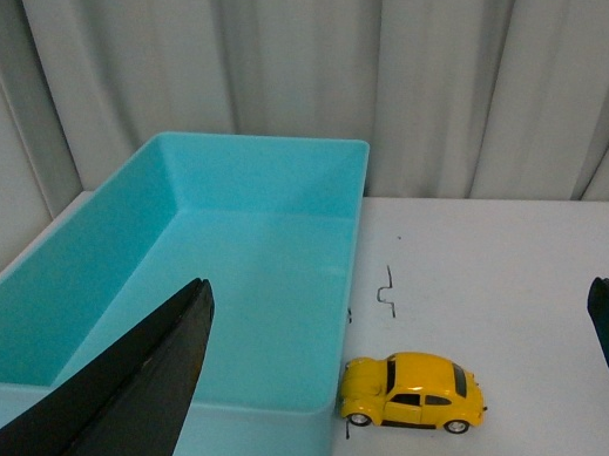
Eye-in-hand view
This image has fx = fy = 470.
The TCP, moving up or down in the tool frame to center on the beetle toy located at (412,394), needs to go 0.216m down.
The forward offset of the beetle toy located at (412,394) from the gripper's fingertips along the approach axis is 0.128m.
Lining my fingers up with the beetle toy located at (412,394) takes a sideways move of 0.033m to the right.
